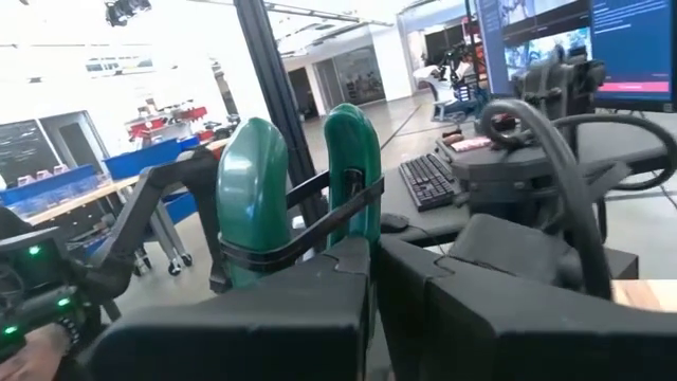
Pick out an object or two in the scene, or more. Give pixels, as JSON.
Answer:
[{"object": "green-handled pruning shears", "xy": [252, 191]}]

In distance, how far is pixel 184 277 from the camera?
307.1 centimetres

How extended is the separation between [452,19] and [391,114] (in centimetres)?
158.4

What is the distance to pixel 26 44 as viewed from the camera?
4.01m

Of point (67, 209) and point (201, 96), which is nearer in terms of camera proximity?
point (67, 209)

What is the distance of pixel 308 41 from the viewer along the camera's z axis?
16.413ft

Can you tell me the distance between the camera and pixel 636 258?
1.52 m

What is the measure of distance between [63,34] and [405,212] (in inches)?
207.47

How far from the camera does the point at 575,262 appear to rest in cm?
14.4

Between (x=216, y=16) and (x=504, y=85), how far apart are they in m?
3.89

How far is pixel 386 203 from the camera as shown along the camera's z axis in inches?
40.85

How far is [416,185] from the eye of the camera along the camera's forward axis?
3.470ft

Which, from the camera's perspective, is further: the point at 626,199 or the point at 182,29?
the point at 182,29

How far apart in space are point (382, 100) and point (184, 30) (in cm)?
290.2

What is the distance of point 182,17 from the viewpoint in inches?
168.32

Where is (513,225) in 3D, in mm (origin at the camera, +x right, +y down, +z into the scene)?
(80, 15, 157)

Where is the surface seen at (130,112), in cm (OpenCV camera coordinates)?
(-285.2, -109.3, 467.9)

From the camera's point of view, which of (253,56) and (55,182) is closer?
(253,56)
